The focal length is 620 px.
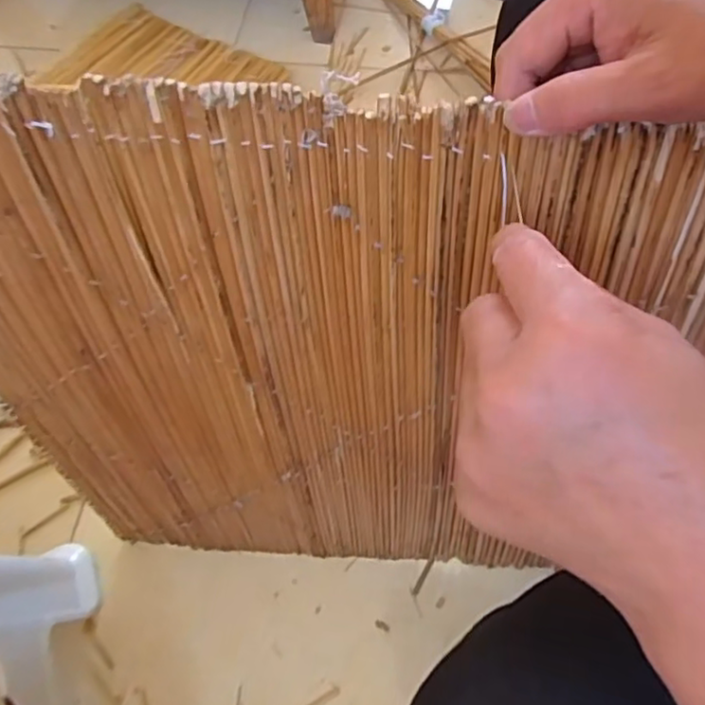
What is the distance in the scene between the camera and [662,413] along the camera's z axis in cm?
16.0

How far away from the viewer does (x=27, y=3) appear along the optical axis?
1.007 metres

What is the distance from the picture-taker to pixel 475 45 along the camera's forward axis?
84.3 centimetres

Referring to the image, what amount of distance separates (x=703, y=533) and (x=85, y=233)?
27.7 centimetres

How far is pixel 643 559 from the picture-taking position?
17.1cm

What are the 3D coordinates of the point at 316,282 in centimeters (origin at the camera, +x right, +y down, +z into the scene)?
(-1.8, -3.8, 31.5)

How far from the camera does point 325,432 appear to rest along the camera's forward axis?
44.4 centimetres

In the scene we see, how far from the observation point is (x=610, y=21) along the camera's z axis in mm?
204

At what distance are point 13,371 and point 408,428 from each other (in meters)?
0.252

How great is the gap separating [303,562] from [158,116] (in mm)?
500

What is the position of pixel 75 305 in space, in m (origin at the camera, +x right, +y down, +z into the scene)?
(-0.148, -0.029, 0.345)

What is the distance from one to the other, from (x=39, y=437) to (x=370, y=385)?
0.845 feet

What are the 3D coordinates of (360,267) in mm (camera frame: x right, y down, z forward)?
(5, -44, 303)

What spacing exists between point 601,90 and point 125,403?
0.349 meters

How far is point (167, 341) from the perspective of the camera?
14.52 inches

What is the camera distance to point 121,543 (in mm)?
668

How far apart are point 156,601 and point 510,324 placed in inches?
22.31

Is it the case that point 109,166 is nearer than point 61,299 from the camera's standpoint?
Yes

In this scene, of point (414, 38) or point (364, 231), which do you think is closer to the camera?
point (364, 231)

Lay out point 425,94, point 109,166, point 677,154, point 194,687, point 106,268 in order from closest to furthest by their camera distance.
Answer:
point 677,154, point 109,166, point 106,268, point 194,687, point 425,94

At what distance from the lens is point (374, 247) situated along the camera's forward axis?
0.942 feet

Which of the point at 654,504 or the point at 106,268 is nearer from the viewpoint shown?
the point at 654,504

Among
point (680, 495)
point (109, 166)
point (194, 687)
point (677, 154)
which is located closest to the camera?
point (680, 495)
